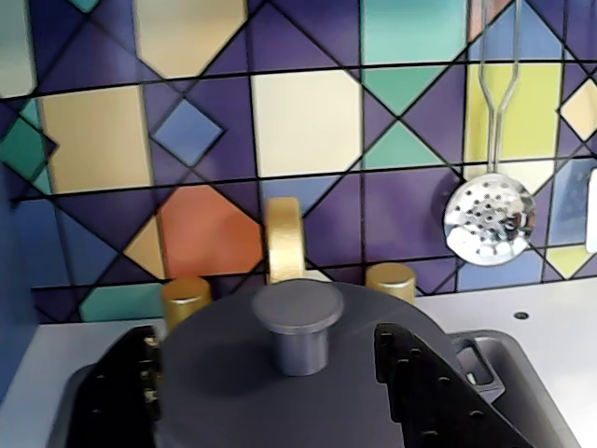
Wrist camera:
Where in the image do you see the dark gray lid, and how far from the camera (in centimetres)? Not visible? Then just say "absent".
(234, 374), 18.7 centimetres
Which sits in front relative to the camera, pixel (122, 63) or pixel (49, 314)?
The closer one is pixel (122, 63).
